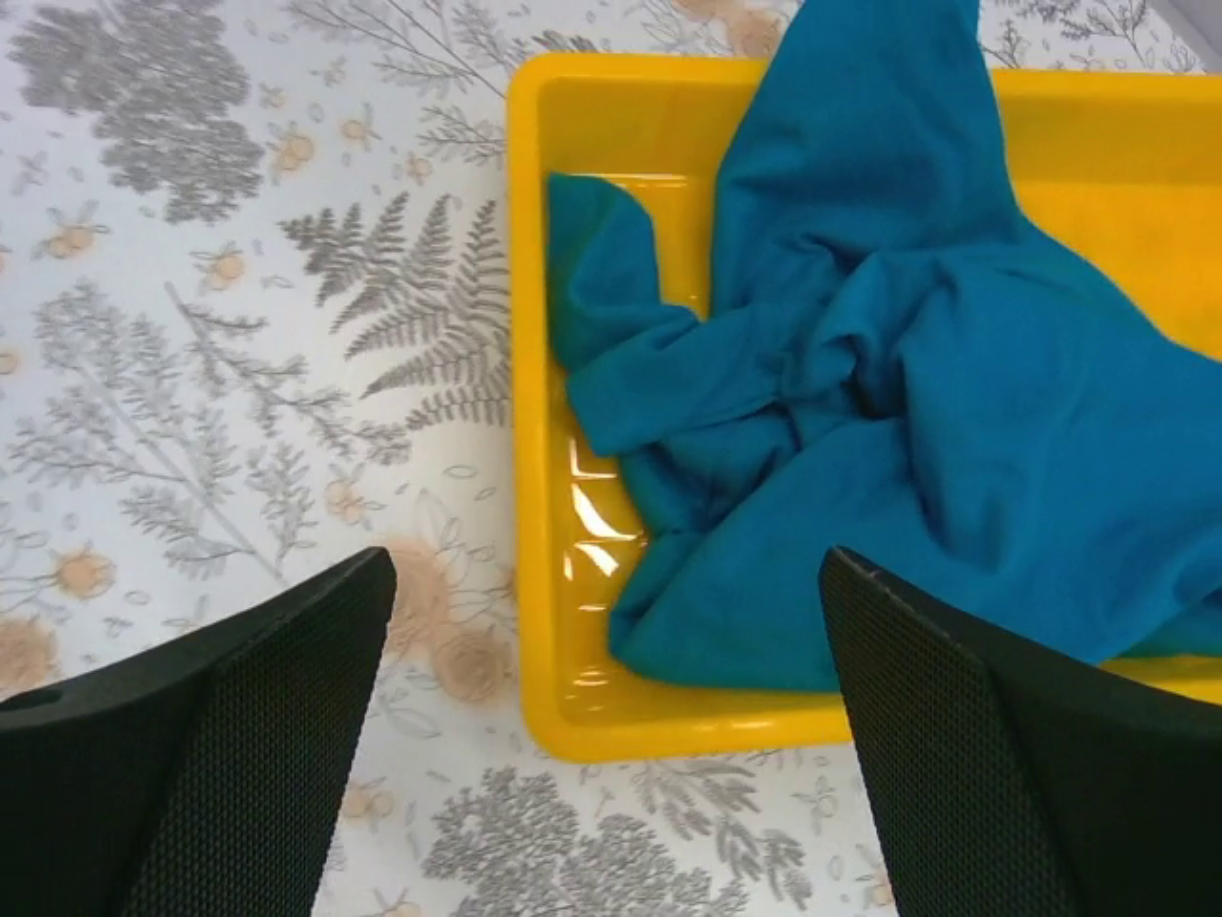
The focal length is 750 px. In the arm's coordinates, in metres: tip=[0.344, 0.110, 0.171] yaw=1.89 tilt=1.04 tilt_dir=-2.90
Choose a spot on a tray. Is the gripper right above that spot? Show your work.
Tray: at (1114, 151)
Going straight down, the gripper lands at: (564, 578)
Error right in the picture ~ 0.240 m
Error up in the picture ~ 0.185 m
Picture right, in the arm's axes = (cos(yaw), sin(yaw)) = (cos(1.89), sin(1.89)) = (-0.314, 0.949)
Picture up, in the arm's axes = (-sin(yaw), cos(yaw)) = (-0.949, -0.314)
Move = error right * picture right + error up * picture up = 0.240 * (-0.314, 0.949) + 0.185 * (-0.949, -0.314) = (-0.251, 0.170) m
Target = tip + move = (0.344, 0.110) + (-0.251, 0.170) = (0.093, 0.280) m
Distance to move = sqrt((-0.251)**2 + 0.170**2) = 0.303 m
Lined up (within 0.02 m)? 0.303 >= 0.02, so no
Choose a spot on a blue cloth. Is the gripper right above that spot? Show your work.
Blue cloth: at (913, 386)
Going straight down, the gripper lands at: (564, 578)
Error right in the picture ~ 0.114 m
Error up in the picture ~ 0.062 m
Picture right, in the arm's axes = (cos(yaw), sin(yaw)) = (cos(1.89), sin(1.89)) = (-0.314, 0.949)
Picture up, in the arm's axes = (-sin(yaw), cos(yaw)) = (-0.949, -0.314)
Move = error right * picture right + error up * picture up = 0.114 * (-0.314, 0.949) + 0.062 * (-0.949, -0.314) = (-0.095, 0.089) m
Target = tip + move = (0.344, 0.110) + (-0.095, 0.089) = (0.249, 0.199) m
Distance to move = sqrt((-0.095)**2 + 0.089**2) = 0.130 m
Lined up (within 0.02 m)? 0.130 >= 0.02, so no
